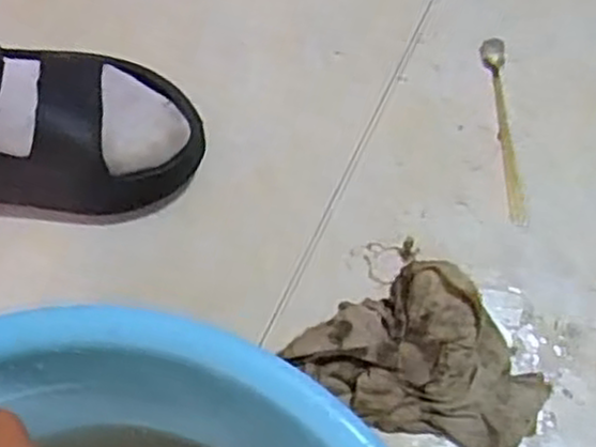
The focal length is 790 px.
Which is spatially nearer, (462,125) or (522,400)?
(522,400)

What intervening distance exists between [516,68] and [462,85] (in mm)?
44

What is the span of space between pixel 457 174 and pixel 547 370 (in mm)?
143

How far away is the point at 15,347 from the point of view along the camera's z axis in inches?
14.73

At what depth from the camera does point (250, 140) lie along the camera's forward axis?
1.853 ft

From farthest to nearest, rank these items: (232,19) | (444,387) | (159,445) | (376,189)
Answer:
(232,19) → (376,189) → (444,387) → (159,445)

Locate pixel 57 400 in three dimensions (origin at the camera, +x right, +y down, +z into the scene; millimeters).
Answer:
(-125, 92, 408)

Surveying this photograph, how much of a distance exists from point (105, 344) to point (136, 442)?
0.090m

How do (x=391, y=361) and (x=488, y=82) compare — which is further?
(x=488, y=82)

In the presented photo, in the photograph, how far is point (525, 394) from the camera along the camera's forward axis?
19.53 inches

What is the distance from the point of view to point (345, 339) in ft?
1.633

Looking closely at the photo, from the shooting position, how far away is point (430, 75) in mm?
602

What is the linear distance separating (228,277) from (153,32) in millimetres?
228

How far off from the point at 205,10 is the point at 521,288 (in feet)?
1.059

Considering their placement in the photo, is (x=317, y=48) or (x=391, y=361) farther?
(x=317, y=48)

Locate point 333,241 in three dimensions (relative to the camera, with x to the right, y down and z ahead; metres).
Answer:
(0.023, 0.011, 0.540)

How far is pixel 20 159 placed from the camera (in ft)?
1.665

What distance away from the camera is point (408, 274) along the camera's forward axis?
0.519m

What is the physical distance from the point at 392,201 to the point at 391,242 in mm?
30

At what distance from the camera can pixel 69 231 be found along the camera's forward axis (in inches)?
21.27

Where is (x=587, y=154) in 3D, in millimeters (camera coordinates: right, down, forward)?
(201, -49, 573)

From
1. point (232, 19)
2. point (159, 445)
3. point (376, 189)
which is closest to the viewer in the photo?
point (159, 445)

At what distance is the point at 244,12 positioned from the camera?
0.622 metres
